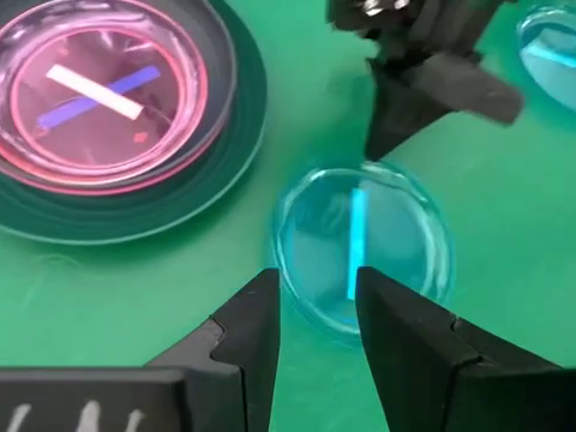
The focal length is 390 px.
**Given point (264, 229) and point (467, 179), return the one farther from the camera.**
point (467, 179)

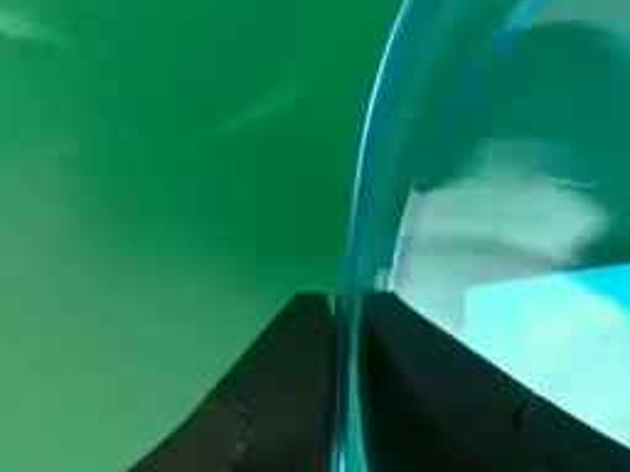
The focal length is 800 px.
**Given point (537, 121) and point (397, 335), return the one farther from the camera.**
point (537, 121)

